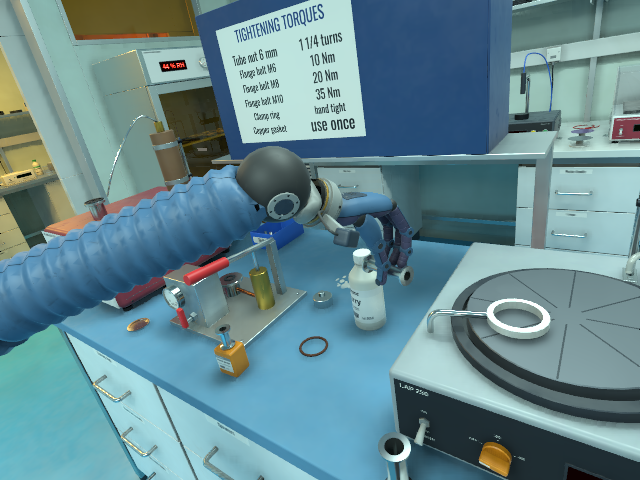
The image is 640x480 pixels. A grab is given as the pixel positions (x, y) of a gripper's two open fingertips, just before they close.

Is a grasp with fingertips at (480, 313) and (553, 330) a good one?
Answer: Yes

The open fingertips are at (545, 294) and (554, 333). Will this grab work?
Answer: No

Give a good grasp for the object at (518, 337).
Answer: [[486, 329], [554, 321]]

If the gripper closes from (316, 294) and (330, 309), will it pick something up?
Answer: Yes

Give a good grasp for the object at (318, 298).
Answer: [[310, 304], [336, 299]]

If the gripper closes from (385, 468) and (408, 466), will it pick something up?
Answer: No

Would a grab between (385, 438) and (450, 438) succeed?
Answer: No

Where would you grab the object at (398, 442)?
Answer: [[372, 464], [420, 462]]

